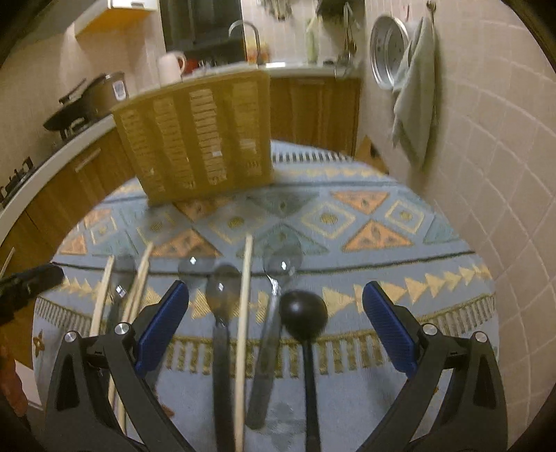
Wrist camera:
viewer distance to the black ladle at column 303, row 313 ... 15 cm
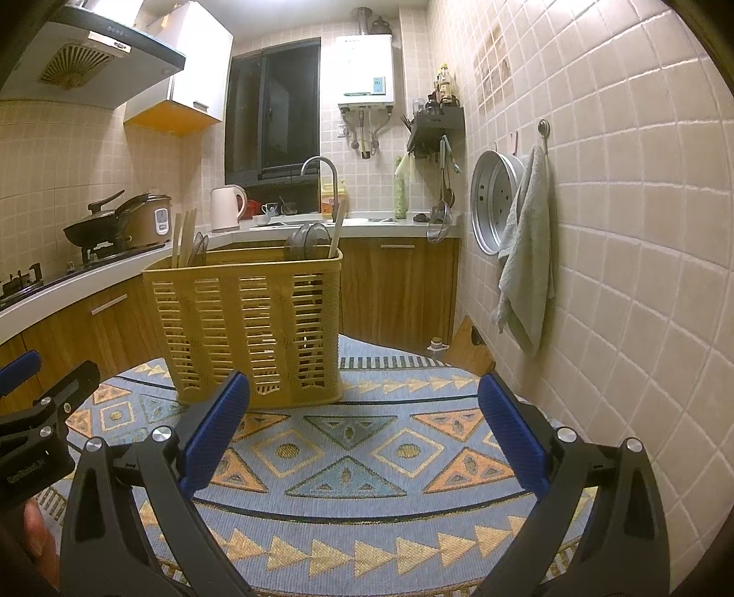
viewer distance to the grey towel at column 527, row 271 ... 46 cm
